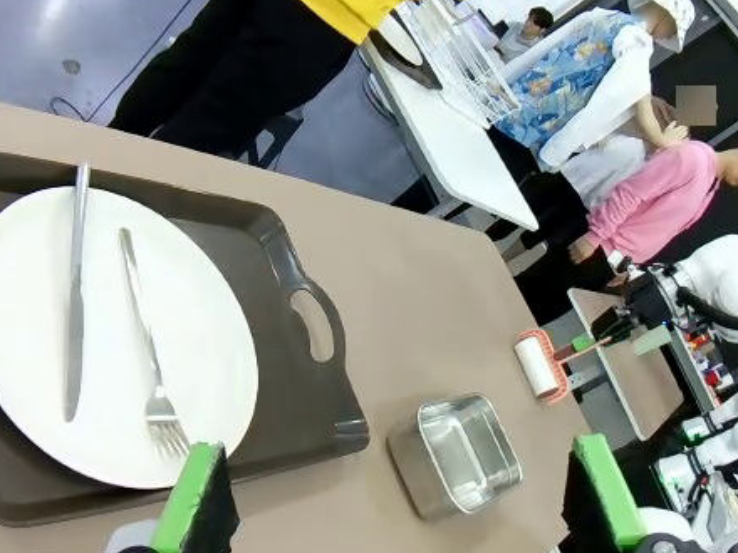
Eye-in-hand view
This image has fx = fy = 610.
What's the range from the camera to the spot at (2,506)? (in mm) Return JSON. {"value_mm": 308}
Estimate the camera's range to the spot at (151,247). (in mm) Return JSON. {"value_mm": 514}
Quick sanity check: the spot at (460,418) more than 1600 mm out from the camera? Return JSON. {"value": false}
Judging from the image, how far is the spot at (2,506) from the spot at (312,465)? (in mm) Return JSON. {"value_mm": 292}
